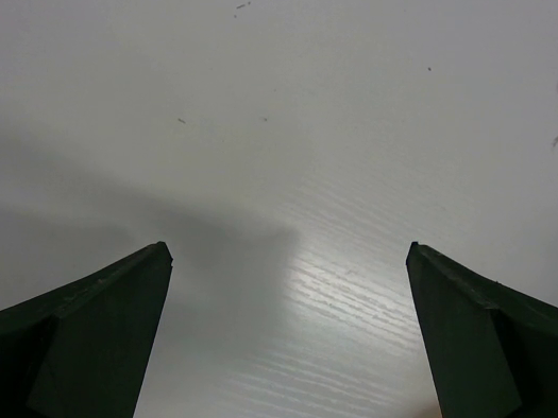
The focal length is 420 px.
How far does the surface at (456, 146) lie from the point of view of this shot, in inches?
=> About 9.9in from the camera.
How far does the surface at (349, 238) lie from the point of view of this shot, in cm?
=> Its depth is about 23.0cm.
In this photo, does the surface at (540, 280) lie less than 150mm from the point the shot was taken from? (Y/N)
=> N
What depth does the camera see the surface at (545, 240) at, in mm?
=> It's roughly 261mm from the lens.
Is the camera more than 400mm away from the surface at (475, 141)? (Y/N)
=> N
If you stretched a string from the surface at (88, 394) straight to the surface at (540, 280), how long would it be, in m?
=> My estimate is 0.266m.
